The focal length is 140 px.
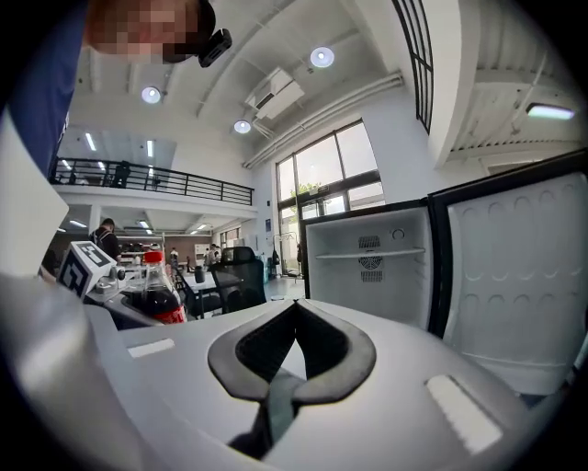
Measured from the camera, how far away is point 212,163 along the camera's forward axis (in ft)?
14.092

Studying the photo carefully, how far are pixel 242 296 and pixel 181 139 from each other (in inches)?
215.26

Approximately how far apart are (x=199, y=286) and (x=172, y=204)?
378.0 centimetres

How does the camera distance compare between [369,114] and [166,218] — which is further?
[166,218]

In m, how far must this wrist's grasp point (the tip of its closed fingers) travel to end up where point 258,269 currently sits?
1.385

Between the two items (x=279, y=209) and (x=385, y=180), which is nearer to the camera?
(x=385, y=180)

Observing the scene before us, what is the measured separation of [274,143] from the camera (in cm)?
453.0

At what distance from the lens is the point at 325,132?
3860 mm

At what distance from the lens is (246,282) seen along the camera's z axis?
128.8 cm

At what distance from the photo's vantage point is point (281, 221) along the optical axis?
5.011m

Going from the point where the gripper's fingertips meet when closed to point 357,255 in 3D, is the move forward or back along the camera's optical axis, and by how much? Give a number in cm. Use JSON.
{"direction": "forward", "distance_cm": 31.9}

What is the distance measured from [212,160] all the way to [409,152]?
5899mm

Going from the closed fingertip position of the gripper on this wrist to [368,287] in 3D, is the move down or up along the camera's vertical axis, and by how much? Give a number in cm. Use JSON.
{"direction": "down", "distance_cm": 18.4}

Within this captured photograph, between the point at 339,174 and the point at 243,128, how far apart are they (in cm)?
354.7

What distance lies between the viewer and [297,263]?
174.80 inches

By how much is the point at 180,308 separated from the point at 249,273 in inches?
49.17

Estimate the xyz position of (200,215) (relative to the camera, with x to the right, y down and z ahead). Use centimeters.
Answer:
(-372.4, -67.7, 482.9)

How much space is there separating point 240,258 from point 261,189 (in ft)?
15.052

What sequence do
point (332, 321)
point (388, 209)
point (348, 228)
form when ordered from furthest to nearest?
point (348, 228) → point (388, 209) → point (332, 321)

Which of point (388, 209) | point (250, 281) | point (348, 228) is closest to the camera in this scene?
point (388, 209)

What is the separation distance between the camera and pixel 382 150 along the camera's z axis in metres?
2.654

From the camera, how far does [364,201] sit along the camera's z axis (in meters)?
3.276

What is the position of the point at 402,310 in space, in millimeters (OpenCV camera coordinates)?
(444, 321, 447)

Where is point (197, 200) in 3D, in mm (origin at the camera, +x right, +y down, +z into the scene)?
(-3240, -1082, 3958)

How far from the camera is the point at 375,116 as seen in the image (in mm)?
2642

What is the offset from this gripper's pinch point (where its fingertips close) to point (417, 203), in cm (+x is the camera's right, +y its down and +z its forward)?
(33.1, -13.0, 18.9)

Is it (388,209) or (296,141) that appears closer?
(388,209)
